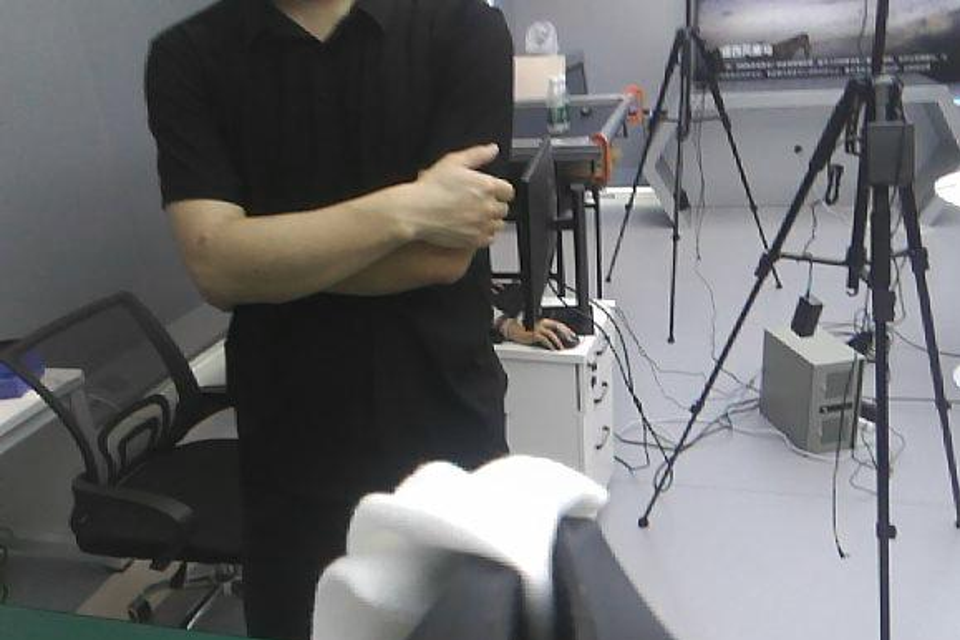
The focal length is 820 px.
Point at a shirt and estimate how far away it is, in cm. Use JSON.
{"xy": [274, 120], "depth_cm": 96.0}
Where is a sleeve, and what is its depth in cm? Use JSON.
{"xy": [196, 169], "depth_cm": 95.5}
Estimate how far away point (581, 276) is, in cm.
243.6
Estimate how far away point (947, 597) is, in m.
2.06
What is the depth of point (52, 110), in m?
2.84
